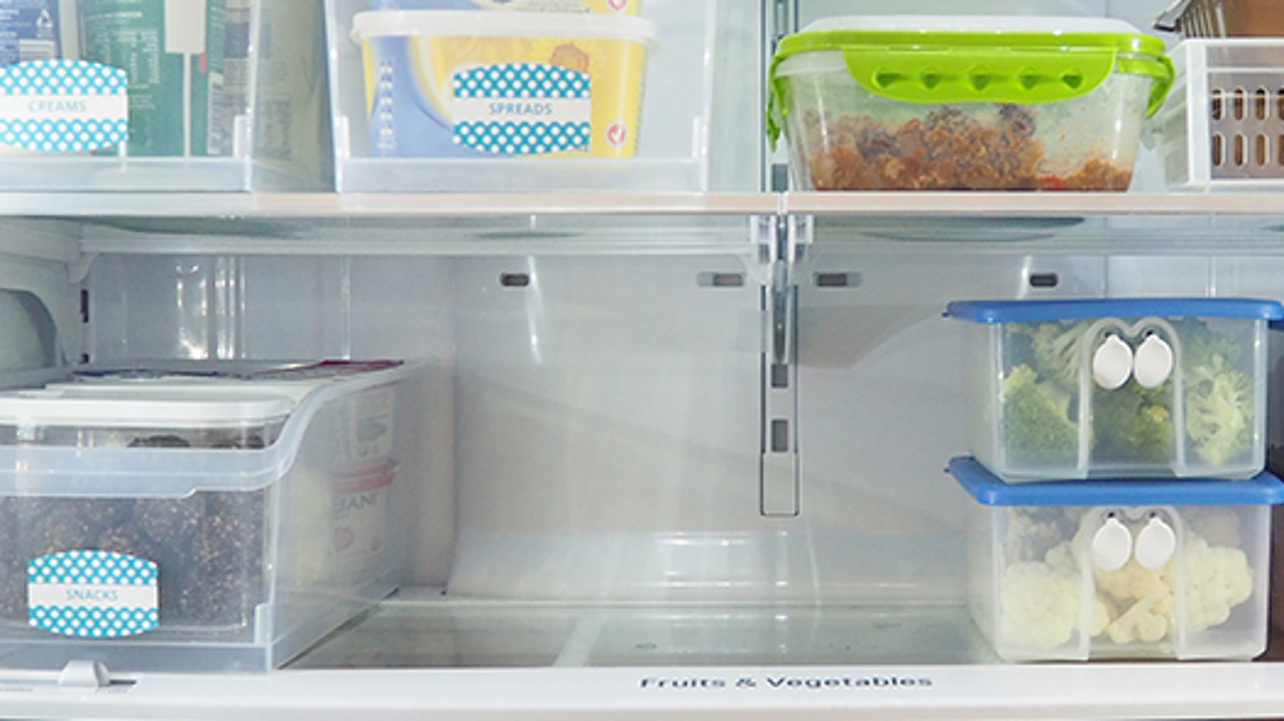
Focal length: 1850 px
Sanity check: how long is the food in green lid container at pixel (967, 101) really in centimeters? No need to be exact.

18 cm.

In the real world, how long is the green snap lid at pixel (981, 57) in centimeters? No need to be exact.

18 cm.

